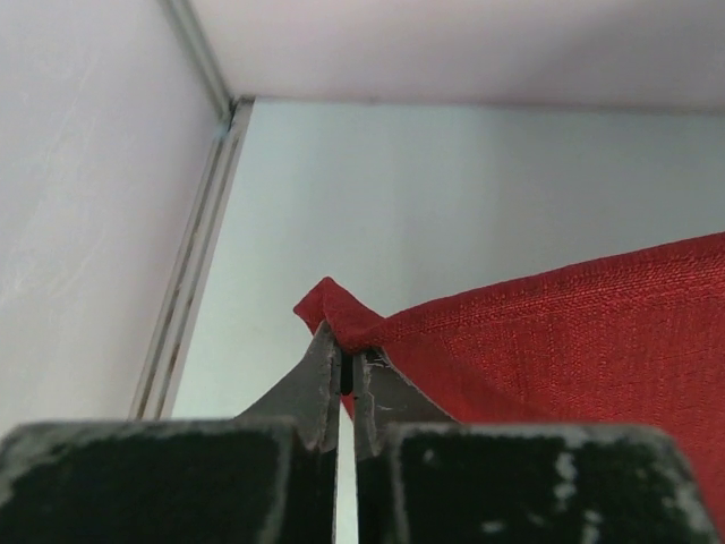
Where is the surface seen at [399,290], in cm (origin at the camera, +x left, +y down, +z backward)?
(-4.7, 2.4, -63.4)

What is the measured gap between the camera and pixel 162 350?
2.141 feet

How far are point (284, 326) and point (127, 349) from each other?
0.208 m

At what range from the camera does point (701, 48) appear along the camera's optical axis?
0.620 meters

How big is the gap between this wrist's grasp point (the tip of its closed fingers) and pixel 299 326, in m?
0.485

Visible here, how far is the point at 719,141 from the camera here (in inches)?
26.96

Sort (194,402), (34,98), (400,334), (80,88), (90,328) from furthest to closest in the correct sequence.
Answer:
(194,402), (90,328), (80,88), (34,98), (400,334)

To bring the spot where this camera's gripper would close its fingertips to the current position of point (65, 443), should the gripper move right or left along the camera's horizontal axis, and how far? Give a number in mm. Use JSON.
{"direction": "left", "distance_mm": 17}

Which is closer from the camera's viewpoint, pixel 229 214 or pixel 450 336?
pixel 450 336

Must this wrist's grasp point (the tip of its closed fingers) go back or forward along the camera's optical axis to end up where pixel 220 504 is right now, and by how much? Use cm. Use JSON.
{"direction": "back", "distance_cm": 11.9}

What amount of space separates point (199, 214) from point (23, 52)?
332 mm

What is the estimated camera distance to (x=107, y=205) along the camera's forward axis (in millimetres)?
567

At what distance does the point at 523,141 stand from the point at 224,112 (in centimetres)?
48.2

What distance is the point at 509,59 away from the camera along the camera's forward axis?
0.670 m

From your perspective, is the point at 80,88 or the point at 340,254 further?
the point at 340,254

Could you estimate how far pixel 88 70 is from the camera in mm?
519

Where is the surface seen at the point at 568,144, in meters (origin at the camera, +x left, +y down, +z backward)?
(-0.296, -0.184, -0.703)

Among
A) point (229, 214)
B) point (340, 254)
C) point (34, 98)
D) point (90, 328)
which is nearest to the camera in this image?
point (34, 98)

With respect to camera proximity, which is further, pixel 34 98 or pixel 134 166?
pixel 134 166

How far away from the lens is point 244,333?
628mm

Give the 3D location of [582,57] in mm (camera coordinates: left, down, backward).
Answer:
(-296, -289, -654)

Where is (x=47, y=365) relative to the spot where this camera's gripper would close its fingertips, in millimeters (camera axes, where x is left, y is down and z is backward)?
(322, 78, -344)

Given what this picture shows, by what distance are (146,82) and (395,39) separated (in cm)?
33.5

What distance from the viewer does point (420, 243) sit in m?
0.659

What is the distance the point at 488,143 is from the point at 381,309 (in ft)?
0.987

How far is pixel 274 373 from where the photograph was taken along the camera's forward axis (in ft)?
1.977

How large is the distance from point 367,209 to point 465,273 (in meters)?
0.164
